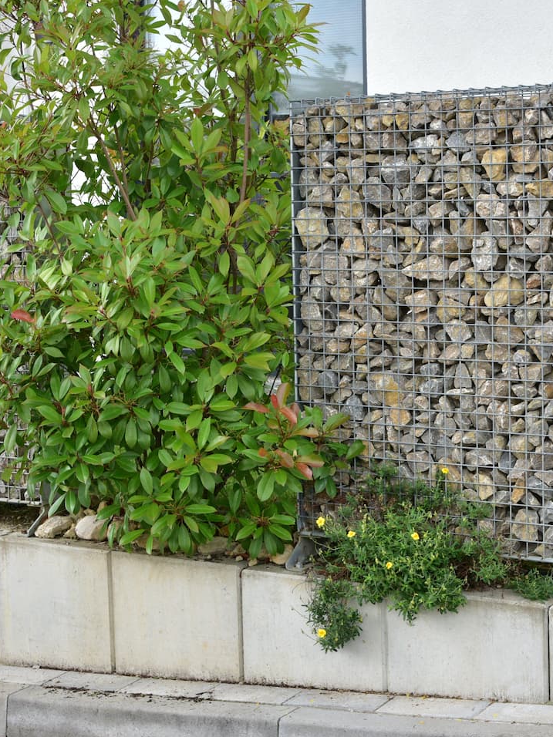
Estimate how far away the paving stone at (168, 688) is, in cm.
526.2
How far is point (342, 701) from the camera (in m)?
4.945
